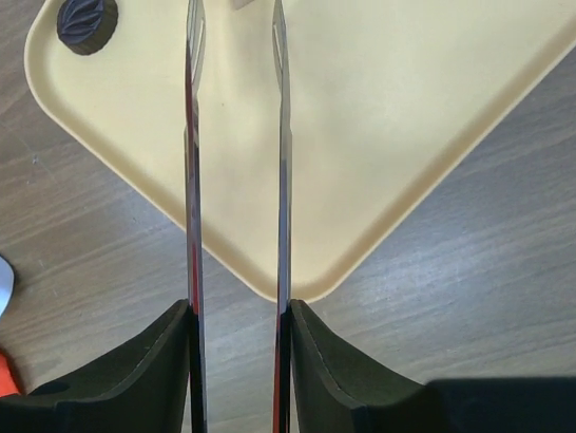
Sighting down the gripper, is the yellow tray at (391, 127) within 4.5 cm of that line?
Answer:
no
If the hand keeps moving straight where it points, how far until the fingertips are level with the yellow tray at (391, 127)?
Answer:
11.4 cm
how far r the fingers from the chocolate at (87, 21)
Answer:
17.9 cm
